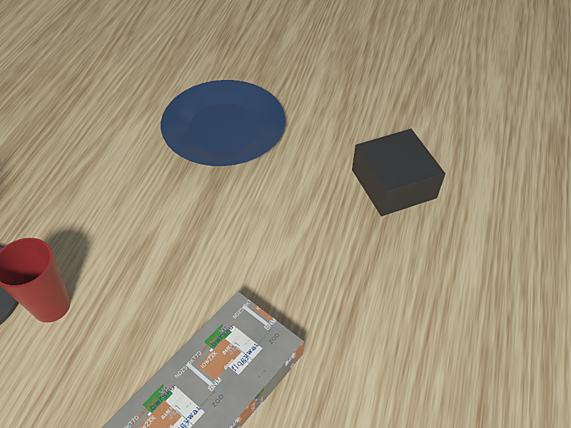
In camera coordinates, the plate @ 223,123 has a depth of 984 mm.
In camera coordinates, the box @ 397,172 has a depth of 842 mm.
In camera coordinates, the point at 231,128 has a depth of 977 mm.
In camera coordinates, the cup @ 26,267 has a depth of 733 mm.
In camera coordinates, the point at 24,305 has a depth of 710 mm.
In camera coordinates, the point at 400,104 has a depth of 1022 mm.
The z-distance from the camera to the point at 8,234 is 843 mm.
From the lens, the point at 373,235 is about 845 mm away.
